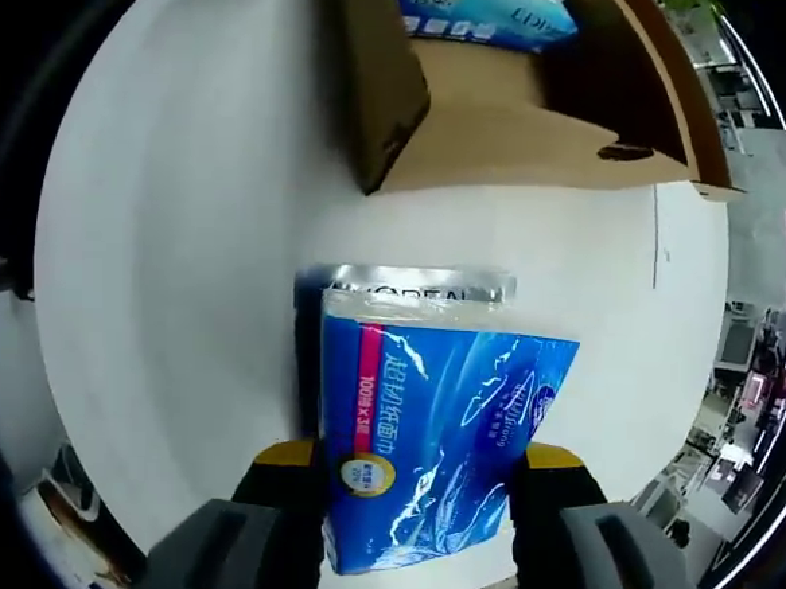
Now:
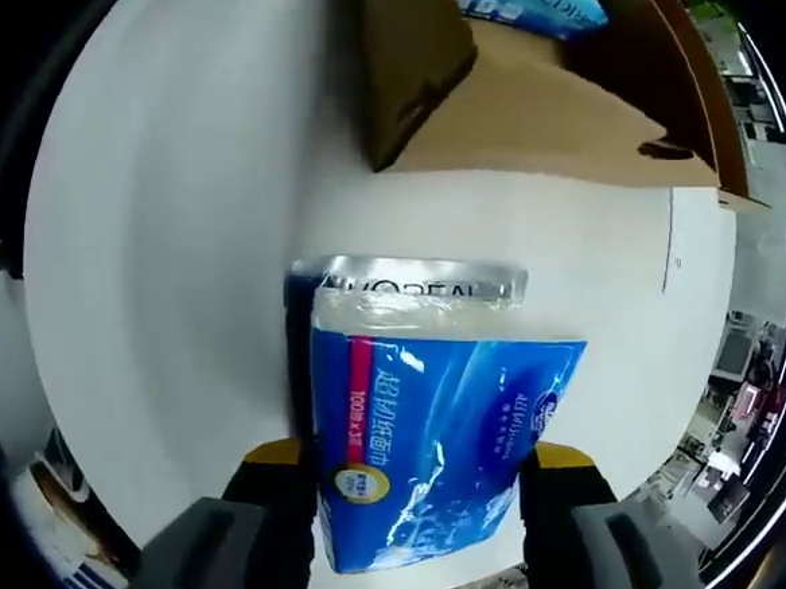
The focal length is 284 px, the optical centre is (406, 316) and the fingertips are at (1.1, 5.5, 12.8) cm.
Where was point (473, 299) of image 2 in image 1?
[467, 301]
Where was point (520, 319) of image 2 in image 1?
[515, 315]
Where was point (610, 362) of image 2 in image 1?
[605, 363]
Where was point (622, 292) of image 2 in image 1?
[612, 292]
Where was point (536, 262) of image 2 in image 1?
[525, 269]
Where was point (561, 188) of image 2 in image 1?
[544, 196]
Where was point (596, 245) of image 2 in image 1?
[583, 248]
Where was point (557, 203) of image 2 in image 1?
[542, 210]
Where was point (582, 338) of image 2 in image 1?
[574, 337]
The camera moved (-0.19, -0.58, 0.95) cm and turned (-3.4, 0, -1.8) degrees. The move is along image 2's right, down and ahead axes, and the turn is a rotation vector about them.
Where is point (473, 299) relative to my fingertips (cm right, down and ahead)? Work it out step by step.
Same point in image 1: (467, 301)
Lens distortion: too large to triangulate
Depth ≈ 13.7 cm
Right of the camera = (x - centre x) · depth / focal length = (473 - 406) · 13.7 / 284 = 3.2 cm
Down from the camera = (y - centre y) · depth / focal length = (299 - 316) · 13.7 / 284 = -0.8 cm
From the fingertips = (right, down, depth) - fingertips = (3.2, -0.8, 13.7) - (1.1, 5.5, 12.8) = (2.1, -6.3, 0.9) cm
Would the fingertips close on that exact spot? no
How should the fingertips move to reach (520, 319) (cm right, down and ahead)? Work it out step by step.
Same point in image 1: (515, 315)
Lens distortion: too large to triangulate
Depth ≈ 15.1 cm
Right of the camera ≈ 6.4 cm
Down from the camera ≈ 0.2 cm
From the fingertips = (right, down, depth) - fingertips = (6.4, 0.2, 15.1) - (1.1, 5.5, 12.8) = (5.3, -5.3, 2.3) cm
Would the fingertips close on that exact spot? no
